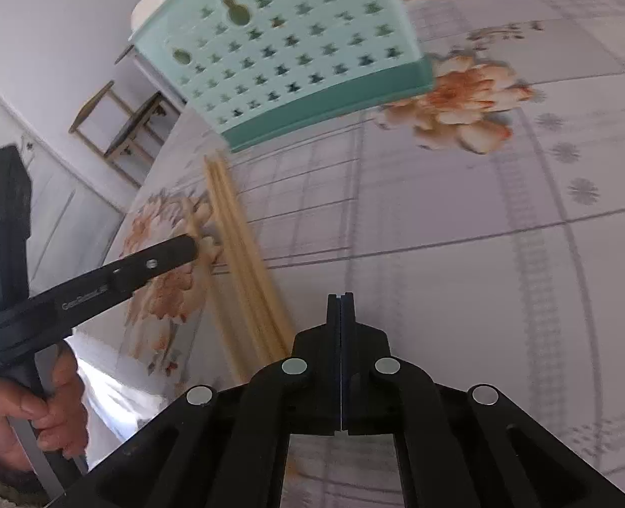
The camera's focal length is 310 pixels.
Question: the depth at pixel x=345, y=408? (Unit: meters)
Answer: 0.071

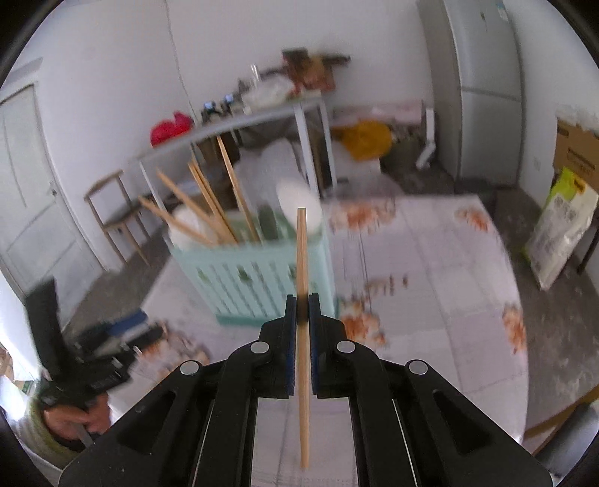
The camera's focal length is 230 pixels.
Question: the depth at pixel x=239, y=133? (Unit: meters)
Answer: 2.008

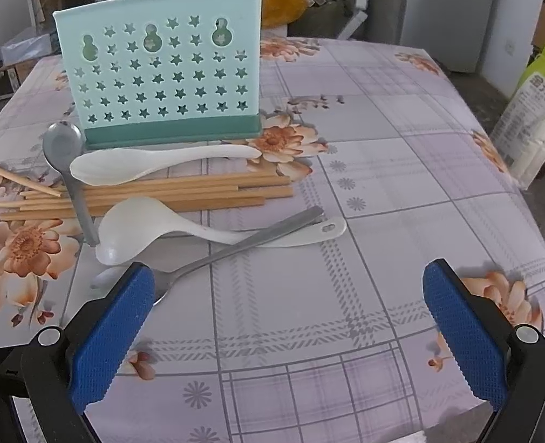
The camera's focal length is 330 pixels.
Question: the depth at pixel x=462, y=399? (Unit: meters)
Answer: 0.143

